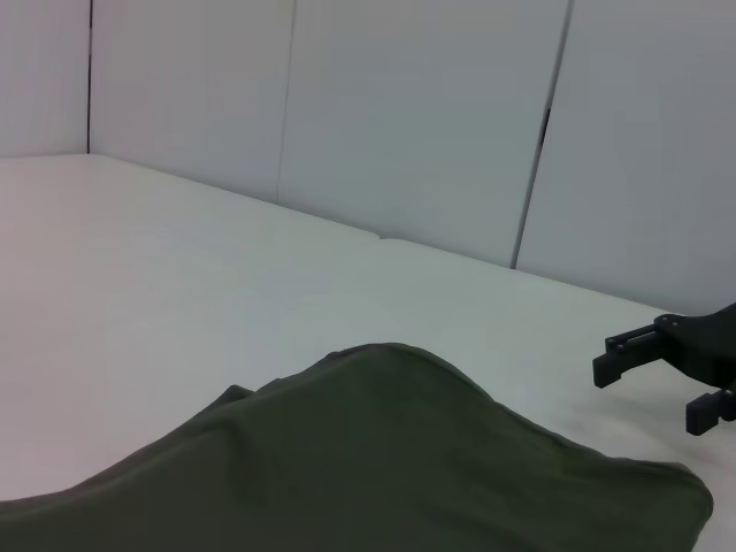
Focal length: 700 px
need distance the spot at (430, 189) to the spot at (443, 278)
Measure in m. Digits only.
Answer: 0.153
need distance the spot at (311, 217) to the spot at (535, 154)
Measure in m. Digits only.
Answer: 0.315
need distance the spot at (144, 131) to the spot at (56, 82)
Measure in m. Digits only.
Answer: 0.138
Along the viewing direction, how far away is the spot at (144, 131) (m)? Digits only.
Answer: 1.084
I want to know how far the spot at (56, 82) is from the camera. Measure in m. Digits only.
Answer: 1.044
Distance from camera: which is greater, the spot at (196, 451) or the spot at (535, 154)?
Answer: spot at (535, 154)
